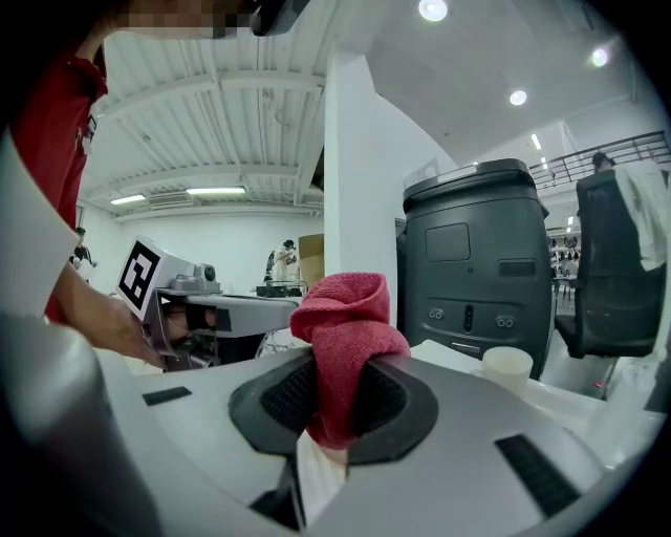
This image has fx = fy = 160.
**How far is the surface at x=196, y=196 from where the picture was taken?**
2.85 meters

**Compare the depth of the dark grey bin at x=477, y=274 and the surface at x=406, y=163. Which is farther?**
the surface at x=406, y=163

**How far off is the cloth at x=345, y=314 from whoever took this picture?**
0.09 meters

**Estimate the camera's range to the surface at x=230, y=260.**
3.33 meters

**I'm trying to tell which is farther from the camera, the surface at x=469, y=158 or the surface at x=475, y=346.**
the surface at x=469, y=158

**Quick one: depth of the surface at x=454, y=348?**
0.44 meters

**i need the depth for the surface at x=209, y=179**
2.31 meters

